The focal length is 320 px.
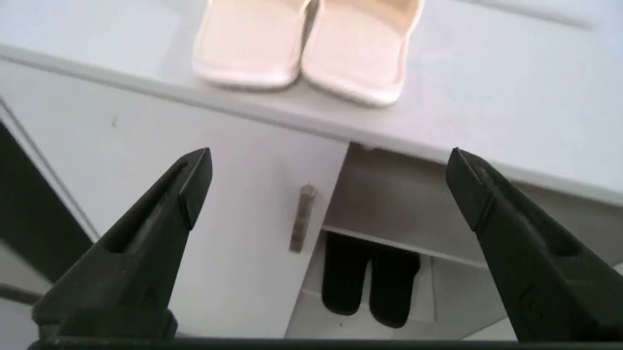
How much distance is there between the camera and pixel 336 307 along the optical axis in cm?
54.9

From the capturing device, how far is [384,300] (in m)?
0.580

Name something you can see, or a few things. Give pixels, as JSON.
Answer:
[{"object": "slim door handle", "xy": [304, 219]}, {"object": "dark slippers", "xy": [391, 287]}]

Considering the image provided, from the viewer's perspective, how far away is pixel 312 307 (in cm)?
57.8
